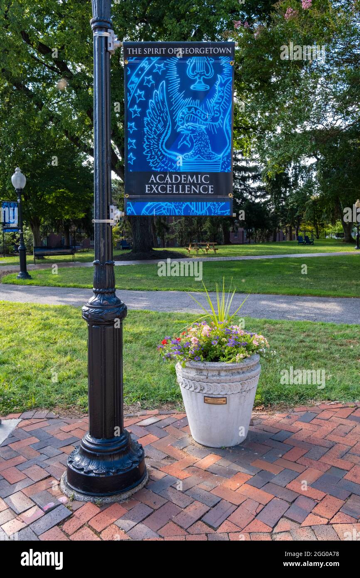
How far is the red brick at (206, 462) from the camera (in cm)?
317.8
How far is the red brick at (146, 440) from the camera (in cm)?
352.3
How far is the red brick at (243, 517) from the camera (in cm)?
251.4
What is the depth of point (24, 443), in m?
3.46
